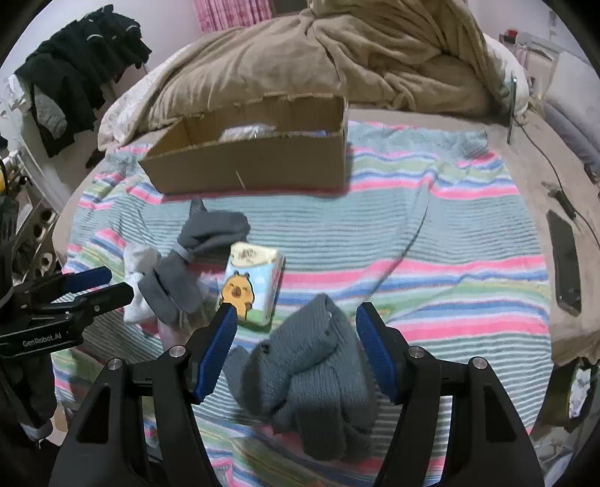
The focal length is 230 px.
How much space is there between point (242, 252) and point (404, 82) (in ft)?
1.54

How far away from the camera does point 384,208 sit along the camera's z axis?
0.673ft

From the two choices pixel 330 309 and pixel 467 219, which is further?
pixel 467 219

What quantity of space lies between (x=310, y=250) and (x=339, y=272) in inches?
1.32

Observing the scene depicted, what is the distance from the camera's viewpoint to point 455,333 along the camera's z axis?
0.398ft

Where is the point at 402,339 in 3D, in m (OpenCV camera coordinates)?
(0.043, 0.038, 0.081)

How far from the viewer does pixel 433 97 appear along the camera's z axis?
36.5cm

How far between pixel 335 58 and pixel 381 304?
0.48 meters

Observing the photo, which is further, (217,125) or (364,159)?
(217,125)

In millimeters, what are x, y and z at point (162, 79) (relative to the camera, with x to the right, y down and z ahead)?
(-418, -517, 492)

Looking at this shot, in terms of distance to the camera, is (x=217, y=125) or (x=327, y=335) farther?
(x=217, y=125)

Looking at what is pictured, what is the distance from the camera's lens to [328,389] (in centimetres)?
11.1

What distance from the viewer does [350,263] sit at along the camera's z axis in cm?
18.9

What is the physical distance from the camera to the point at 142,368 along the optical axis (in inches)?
2.55

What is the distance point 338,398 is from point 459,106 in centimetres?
60.8

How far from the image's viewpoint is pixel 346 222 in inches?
8.25

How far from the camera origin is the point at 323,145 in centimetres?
18.8

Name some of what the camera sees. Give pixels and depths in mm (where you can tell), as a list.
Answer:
- crumpled brown blanket (374,49)
- dark phone (563,262)
- open cardboard box (254,160): 215 mm
- yellow cartoon animal (246,285): 185 mm
